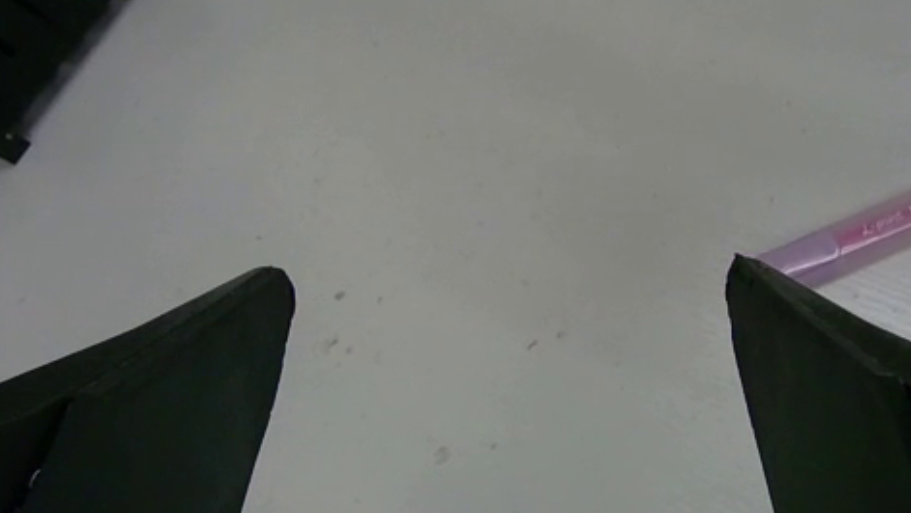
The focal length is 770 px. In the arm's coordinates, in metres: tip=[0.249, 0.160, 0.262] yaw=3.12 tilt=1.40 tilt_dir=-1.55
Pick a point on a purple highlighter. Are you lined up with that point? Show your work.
Purple highlighter: at (871, 226)
Going straight down, the gripper lands at: (639, 474)
Error right in the image ≈ 0.122 m
Error up in the image ≈ 0.105 m
Image right, in the arm's axes = (cos(yaw), sin(yaw)) = (cos(3.12), sin(3.12)) = (-1.000, 0.022)
Image up, in the arm's axes = (-sin(yaw), cos(yaw)) = (-0.022, -1.000)
Move = error right × image right + error up × image up = 0.122 × (-1.000, 0.022) + 0.105 × (-0.022, -1.000) = (-0.124, -0.102) m
New position = tip + move = (0.249, 0.160) + (-0.124, -0.102) = (0.125, 0.058) m
Distance to move = √((-0.124)² + (-0.102)²) = 0.161 m
Lined up (within 0.02 m)? 0.161 ≥ 0.02, so no
